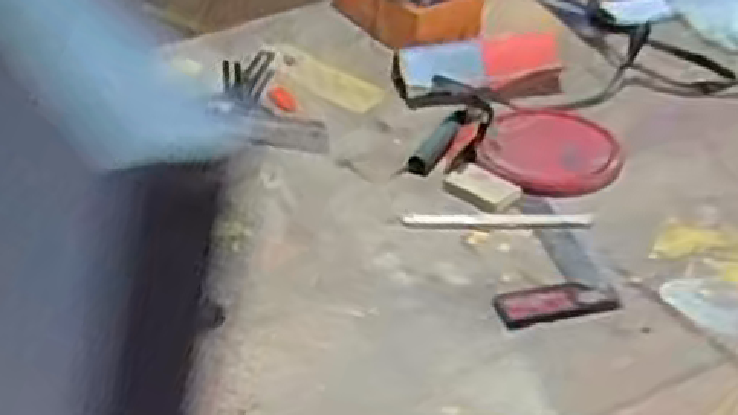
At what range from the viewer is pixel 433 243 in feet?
3.95

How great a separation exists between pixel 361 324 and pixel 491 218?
0.765ft

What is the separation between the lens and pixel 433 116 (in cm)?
140.2

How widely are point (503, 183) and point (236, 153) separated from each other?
0.33 meters

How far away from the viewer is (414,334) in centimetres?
107.1

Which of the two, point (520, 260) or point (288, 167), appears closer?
point (520, 260)

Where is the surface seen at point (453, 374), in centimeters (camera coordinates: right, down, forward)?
(7.9, 15.9, 102.2)

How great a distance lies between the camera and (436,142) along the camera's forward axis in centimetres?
135.3

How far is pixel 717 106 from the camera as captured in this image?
1.48 m

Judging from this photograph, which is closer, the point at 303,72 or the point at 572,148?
the point at 572,148

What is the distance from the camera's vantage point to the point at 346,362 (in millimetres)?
1037

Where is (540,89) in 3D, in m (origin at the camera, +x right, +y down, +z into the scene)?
(0.235, -0.163, 1.499)

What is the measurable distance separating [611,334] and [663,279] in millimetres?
103

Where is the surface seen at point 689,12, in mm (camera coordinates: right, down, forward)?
(465, -283, 1596)

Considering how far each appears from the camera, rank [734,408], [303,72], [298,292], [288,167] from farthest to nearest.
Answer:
[303,72], [288,167], [298,292], [734,408]

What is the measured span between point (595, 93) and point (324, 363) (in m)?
0.65

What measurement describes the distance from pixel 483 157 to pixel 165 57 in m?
0.47

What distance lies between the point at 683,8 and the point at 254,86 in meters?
0.65

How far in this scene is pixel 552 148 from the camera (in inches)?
53.14

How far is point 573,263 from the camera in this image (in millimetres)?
1167

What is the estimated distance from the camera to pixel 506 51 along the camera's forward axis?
4.908 feet

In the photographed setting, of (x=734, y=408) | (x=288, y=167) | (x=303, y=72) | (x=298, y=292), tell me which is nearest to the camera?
(x=734, y=408)

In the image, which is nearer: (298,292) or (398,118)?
(298,292)
